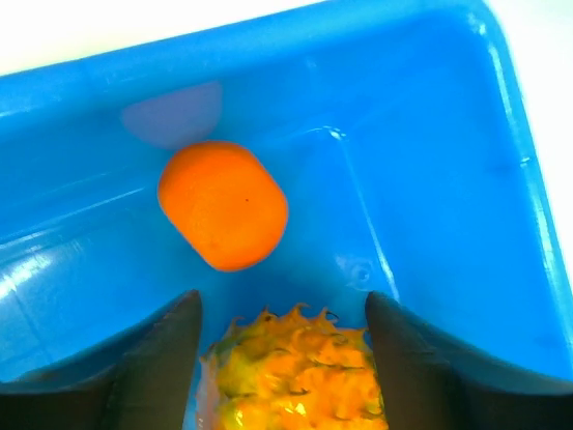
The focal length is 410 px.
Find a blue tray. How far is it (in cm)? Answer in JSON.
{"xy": [378, 108], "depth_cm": 25.7}
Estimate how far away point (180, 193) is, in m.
0.21
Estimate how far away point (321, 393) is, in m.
0.20
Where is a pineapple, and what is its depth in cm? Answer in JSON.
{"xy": [291, 414], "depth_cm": 18.8}
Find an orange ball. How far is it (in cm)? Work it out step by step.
Pixel: (220, 197)
Edges: (180, 151), (269, 254)
Span in the image = √((269 − 180)² + (254 − 151)²) = 136 px
True span ≈ 7.3 cm
Distance from the camera = focal length × true span ÷ span in the image = 410 × 7.3 ÷ 136 = 22.0 cm
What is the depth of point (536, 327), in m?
0.24
